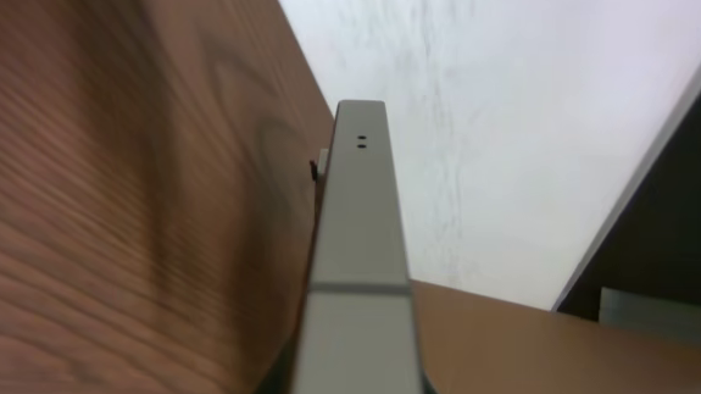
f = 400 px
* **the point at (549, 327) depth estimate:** 919 mm
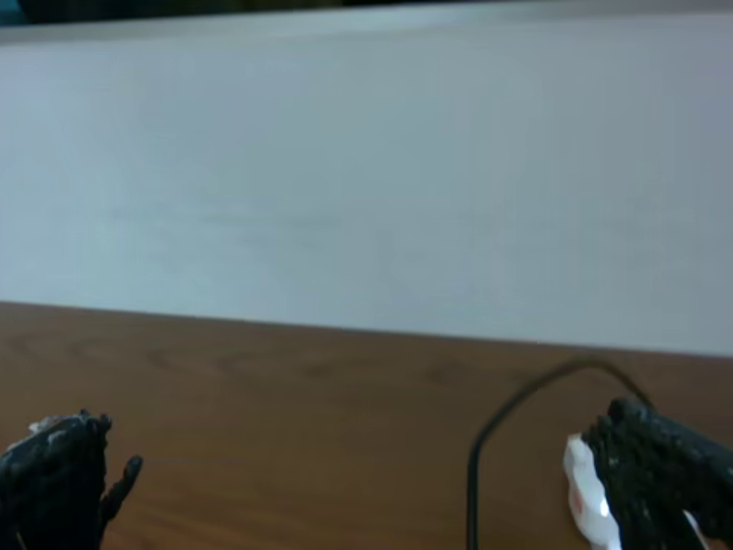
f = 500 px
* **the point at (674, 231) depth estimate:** 556 mm
